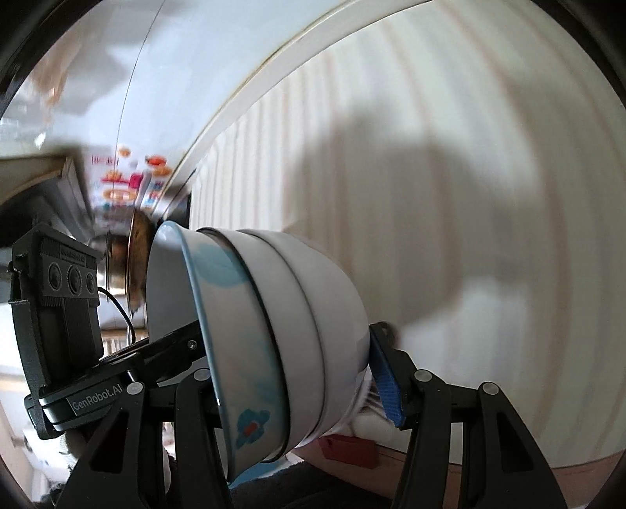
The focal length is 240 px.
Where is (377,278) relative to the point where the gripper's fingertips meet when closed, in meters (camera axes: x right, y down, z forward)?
(0.053, -0.025, 0.066)

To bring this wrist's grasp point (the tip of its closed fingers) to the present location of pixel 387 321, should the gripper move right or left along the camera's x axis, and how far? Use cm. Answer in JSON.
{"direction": "right", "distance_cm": 6.0}

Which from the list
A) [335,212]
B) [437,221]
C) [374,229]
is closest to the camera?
[437,221]

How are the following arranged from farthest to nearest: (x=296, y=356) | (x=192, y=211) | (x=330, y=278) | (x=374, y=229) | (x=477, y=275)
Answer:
(x=192, y=211) → (x=374, y=229) → (x=477, y=275) → (x=330, y=278) → (x=296, y=356)

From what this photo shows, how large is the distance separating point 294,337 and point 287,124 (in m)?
0.296

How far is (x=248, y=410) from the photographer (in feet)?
0.199

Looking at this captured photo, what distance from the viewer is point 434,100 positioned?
0.490 ft

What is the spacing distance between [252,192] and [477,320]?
0.318 meters

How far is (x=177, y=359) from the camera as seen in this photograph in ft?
0.326

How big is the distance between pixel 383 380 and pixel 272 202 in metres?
0.261

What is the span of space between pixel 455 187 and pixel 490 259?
5.8cm

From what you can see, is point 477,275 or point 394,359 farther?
point 477,275

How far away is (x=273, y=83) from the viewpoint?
301 mm

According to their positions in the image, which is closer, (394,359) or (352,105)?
(394,359)

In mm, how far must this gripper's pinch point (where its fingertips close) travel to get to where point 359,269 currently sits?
94

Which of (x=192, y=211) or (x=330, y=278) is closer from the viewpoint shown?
(x=330, y=278)

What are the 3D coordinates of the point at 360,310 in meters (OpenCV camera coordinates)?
(0.022, 0.020, 0.106)

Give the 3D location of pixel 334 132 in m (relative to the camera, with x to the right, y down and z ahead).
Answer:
(0.023, -0.139, 0.227)

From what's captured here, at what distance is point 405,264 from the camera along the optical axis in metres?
0.178

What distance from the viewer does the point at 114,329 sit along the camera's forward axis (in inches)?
36.58

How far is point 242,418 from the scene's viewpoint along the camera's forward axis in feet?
0.192

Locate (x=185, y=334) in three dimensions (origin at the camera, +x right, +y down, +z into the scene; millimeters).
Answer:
(-64, 35, 106)

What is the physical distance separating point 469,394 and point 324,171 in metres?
0.229

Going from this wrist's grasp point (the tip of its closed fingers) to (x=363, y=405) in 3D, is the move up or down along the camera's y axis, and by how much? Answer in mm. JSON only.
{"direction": "down", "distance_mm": 98}

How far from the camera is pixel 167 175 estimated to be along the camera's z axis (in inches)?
23.39

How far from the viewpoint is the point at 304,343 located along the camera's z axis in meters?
0.078

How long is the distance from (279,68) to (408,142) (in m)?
0.251
